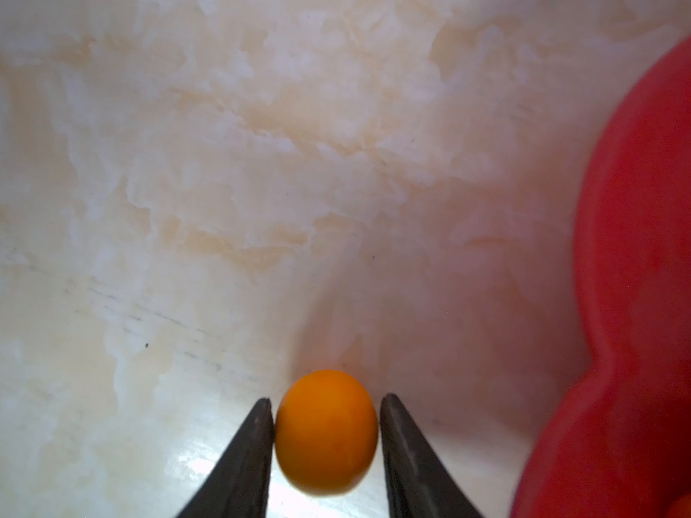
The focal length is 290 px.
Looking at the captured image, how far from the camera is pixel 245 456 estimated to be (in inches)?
2.74

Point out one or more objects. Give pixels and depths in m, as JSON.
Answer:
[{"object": "orange ball", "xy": [325, 433], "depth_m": 0.082}]

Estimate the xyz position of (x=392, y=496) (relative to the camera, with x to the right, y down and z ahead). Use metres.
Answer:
(0.013, 0.062, 0.085)

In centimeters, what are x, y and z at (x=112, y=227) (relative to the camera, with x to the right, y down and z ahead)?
(-9.5, -1.2, 11.1)

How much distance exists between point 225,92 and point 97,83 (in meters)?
0.055

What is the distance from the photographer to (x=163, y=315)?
0.364 ft

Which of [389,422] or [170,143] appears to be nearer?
[389,422]

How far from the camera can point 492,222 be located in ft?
0.361

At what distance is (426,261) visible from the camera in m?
0.110

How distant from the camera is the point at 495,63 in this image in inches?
4.34

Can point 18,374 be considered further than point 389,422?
Yes

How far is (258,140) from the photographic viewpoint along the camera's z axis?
0.111 metres

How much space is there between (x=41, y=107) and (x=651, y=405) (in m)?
0.251

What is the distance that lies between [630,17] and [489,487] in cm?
16.7

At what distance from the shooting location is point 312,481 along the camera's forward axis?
8.1 cm

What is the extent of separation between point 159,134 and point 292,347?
0.096 meters

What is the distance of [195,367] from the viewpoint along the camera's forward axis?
11.1cm
